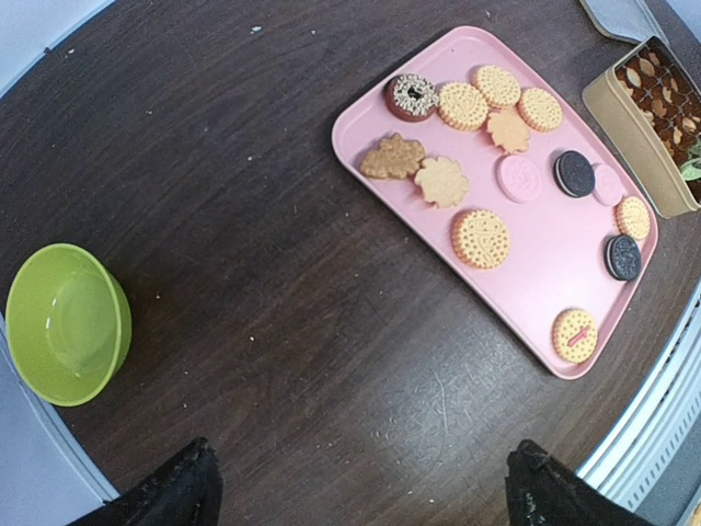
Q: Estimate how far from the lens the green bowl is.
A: 9.1 in.
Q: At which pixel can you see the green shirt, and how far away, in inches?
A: Not in this picture.
